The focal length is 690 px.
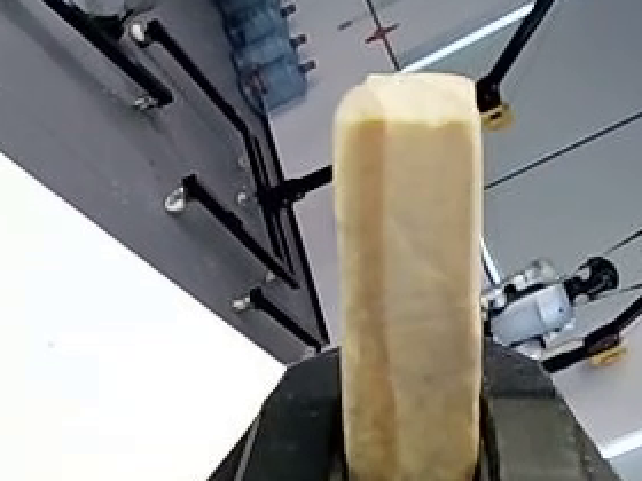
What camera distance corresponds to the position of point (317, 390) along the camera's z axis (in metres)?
0.076

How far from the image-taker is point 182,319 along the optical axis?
1.992 ft

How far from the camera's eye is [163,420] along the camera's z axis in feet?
1.677

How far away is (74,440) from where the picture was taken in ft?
1.372

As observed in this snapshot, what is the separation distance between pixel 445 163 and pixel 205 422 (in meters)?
0.533

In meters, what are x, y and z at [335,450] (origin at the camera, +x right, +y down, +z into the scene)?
(0.001, 0.021, 0.067)

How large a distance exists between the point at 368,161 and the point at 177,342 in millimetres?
545

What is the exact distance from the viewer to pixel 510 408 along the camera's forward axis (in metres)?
0.070

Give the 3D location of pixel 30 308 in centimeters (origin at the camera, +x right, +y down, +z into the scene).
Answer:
(-16.9, 4.2, 44.4)

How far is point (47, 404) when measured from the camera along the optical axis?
41.4 cm

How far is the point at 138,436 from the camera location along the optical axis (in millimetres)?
476

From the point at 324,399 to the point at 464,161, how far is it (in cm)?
3.1

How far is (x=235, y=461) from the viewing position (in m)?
0.069

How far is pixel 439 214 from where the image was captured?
0.196 feet

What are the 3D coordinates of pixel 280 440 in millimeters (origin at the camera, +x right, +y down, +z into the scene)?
(-4, 20, 69)
